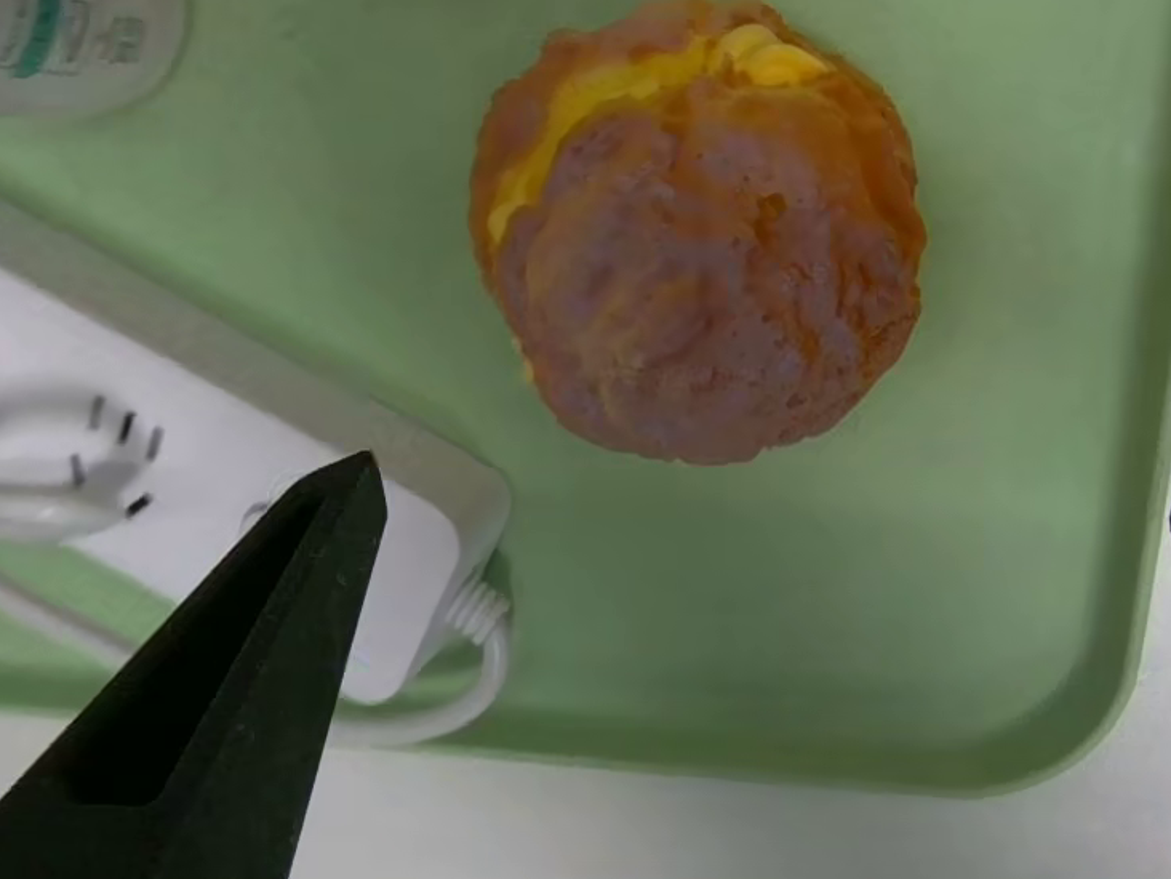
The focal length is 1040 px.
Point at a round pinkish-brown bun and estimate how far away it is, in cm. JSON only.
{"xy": [695, 173], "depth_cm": 14.4}
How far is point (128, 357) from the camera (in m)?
0.19
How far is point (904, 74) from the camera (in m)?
0.18
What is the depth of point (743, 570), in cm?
22.0
